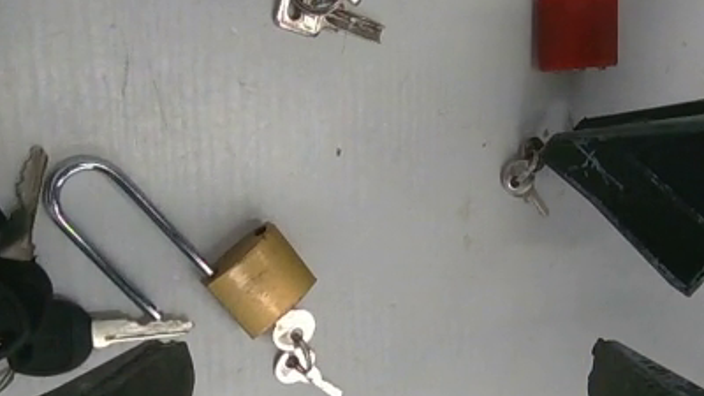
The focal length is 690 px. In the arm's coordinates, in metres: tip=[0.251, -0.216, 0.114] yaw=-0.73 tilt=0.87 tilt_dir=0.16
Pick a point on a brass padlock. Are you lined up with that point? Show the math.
Brass padlock: pixel (261, 282)
Spot straight below the gripper: (225, 275)
Error right in the picture ≈ 0.011 m
Error up in the picture ≈ -0.003 m
Picture right, in the arm's axes = (cos(yaw), sin(yaw)) = (cos(-0.73), sin(-0.73)) = (0.745, -0.667)
Picture up, in the arm's axes = (-sin(yaw), cos(yaw)) = (0.667, 0.745)
Move = error right × picture right + error up × picture up = 0.011 × (0.745, -0.667) + (-0.003) × (0.667, 0.745) = (0.006, -0.010) m
Target = tip + move = (0.251, -0.216) + (0.006, -0.010) = (0.257, -0.226) m
Distance to move = √(0.006² + (-0.010)²) = 0.012 m
Lined up (within 0.02 m)? 0.012 < 0.02, so yes
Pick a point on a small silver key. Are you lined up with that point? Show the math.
Small silver key: pixel (287, 368)
Spot straight below the gripper: (225, 275)
Error right in the picture ≈ 0.027 m
Error up in the picture ≈ -0.041 m
Picture right, in the arm's axes = (cos(yaw), sin(yaw)) = (cos(-0.73), sin(-0.73)) = (0.745, -0.667)
Picture up, in the arm's axes = (-sin(yaw), cos(yaw)) = (0.667, 0.745)
Move = error right × picture right + error up × picture up = 0.027 × (0.745, -0.667) + (-0.041) × (0.667, 0.745) = (-0.007, -0.049) m
Target = tip + move = (0.251, -0.216) + (-0.007, -0.049) = (0.244, -0.265) m
Distance to move = √((-0.007)² + (-0.049)²) = 0.049 m
Lined up (within 0.02 m)? 0.049 ≥ 0.02, so no
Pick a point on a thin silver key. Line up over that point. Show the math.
Thin silver key: pixel (29, 185)
Spot straight below the gripper: (225, 275)
Error right in the picture ≈ -0.051 m
Error up in the picture ≈ 0.031 m
Picture right, in the arm's axes = (cos(yaw), sin(yaw)) = (cos(-0.73), sin(-0.73)) = (0.745, -0.667)
Picture up, in the arm's axes = (-sin(yaw), cos(yaw)) = (0.667, 0.745)
Move = error right × picture right + error up × picture up = -0.051 × (0.745, -0.667) + 0.031 × (0.667, 0.745) = (-0.017, 0.057) m
Target = tip + move = (0.251, -0.216) + (-0.017, 0.057) = (0.234, -0.159) m
Distance to move = √((-0.017)² + 0.057²) = 0.059 m
Lined up before moving (within 0.02 m)? 0.059 ≥ 0.02, so no
